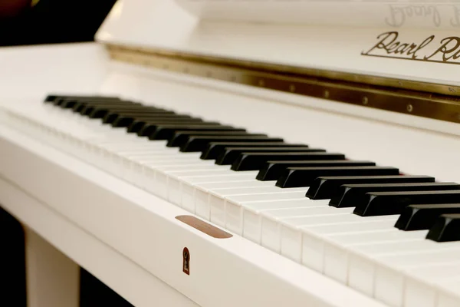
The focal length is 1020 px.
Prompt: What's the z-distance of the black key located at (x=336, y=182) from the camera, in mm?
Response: 742 millimeters

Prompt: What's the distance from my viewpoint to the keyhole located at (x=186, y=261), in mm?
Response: 745 millimeters

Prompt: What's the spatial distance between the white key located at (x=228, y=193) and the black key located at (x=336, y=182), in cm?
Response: 7.9 centimeters

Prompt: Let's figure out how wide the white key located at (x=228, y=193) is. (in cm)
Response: 2.2 centimeters

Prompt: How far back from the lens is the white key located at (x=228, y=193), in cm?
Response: 74.3 centimeters

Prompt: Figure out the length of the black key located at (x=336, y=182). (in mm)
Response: 91 millimeters

